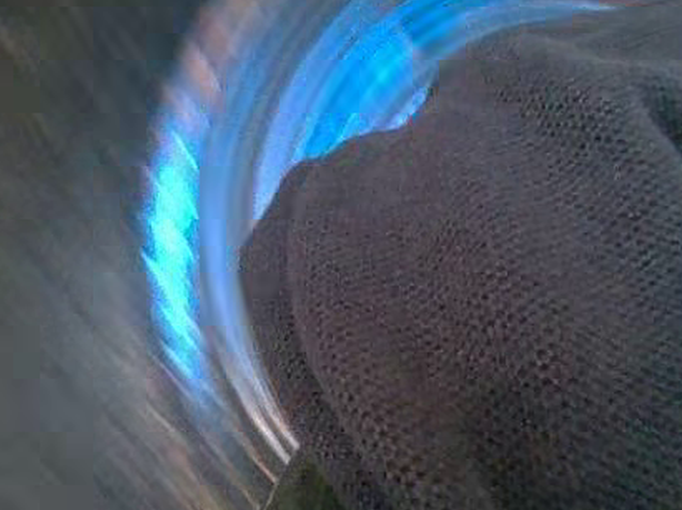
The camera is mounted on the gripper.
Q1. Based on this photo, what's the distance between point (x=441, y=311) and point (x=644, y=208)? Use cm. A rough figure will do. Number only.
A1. 2

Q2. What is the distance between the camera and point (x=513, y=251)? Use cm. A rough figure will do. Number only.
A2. 6

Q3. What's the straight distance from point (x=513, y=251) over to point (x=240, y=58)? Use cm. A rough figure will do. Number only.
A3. 47

